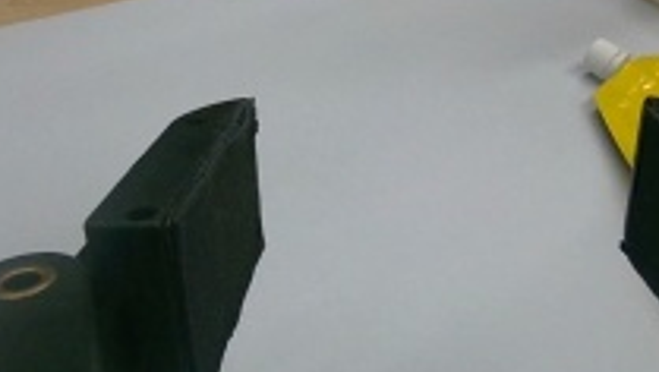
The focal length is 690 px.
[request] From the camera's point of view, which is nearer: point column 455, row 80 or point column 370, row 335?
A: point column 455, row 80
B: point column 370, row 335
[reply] B
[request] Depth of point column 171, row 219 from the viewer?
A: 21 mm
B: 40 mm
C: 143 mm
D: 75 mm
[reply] D
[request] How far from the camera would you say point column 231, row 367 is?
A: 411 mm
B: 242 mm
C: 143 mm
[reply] B
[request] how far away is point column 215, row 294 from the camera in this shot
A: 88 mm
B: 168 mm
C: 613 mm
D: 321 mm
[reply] A
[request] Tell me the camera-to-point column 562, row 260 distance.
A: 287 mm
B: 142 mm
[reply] A
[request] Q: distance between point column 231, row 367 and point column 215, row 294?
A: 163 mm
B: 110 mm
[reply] A
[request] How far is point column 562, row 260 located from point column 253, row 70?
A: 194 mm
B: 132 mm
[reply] A
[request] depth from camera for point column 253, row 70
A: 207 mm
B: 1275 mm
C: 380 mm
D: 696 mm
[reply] C
